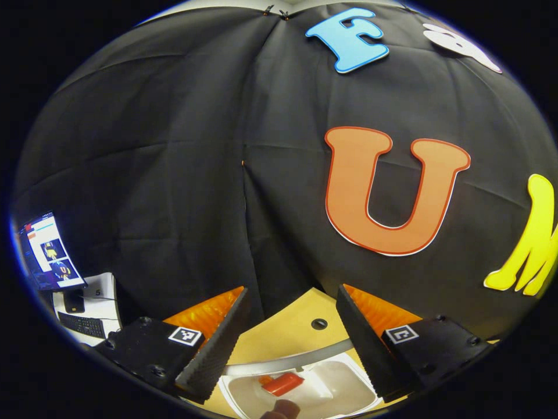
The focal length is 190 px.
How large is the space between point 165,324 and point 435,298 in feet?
1.512

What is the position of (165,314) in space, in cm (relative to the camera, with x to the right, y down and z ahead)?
(-53.6, 52.8, 59.6)

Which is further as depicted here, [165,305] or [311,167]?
[165,305]

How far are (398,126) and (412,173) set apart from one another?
10.8cm

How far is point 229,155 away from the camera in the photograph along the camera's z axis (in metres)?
0.539

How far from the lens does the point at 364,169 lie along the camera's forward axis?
0.334 meters

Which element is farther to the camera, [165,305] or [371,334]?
[165,305]

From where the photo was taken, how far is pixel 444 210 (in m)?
0.234

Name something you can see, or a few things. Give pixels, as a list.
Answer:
- red can (283, 383)
- open bin (304, 393)
- lit screen (48, 253)

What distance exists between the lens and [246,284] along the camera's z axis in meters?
0.671

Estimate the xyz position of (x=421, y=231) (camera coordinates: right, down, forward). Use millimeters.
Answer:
(264, 47, 271)

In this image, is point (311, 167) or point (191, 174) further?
point (191, 174)

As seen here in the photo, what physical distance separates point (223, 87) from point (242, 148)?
24.9cm

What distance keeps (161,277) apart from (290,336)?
0.511m

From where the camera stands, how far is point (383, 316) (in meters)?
0.081

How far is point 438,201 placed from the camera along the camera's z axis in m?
0.240

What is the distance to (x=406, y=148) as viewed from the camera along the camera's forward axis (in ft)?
0.878

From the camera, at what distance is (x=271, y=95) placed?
0.457 m
